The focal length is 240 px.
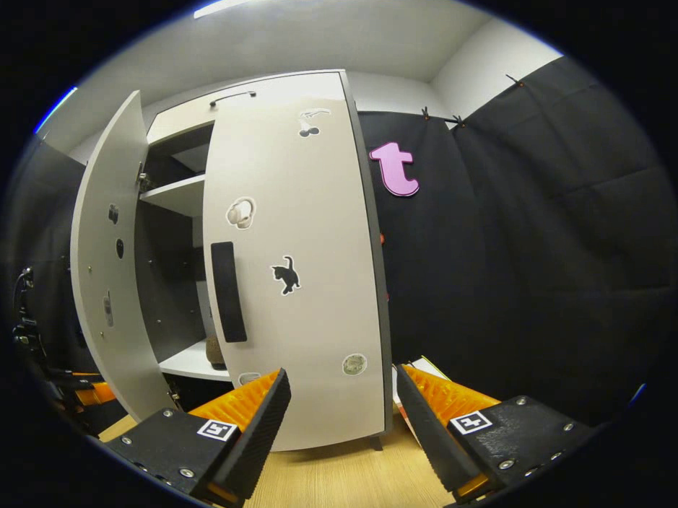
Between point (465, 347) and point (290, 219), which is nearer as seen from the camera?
point (290, 219)

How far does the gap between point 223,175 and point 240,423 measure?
38.0 centimetres

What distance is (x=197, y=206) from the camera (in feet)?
1.788

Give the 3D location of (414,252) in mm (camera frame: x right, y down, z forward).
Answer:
(294, -9, 860)

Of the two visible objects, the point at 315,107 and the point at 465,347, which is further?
the point at 465,347

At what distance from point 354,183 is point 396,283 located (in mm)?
571

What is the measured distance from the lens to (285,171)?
0.350 m

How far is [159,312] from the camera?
1.427ft

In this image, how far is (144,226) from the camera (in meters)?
0.401

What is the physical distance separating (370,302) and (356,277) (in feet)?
0.173

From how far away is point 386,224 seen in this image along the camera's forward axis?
868 mm

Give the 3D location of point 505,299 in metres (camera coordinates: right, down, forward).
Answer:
(0.709, 0.209, 0.775)

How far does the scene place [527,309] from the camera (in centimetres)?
66.8

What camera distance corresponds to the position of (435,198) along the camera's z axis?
2.931 feet

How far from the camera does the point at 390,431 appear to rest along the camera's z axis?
34.9 cm

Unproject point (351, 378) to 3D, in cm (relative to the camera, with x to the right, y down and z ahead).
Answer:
(2.2, 24.0, 34.0)

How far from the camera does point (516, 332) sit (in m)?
0.698

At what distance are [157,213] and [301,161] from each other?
16.73 inches

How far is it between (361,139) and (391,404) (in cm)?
58.5

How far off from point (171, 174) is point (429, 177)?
98.2 centimetres

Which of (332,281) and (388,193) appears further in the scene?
(388,193)
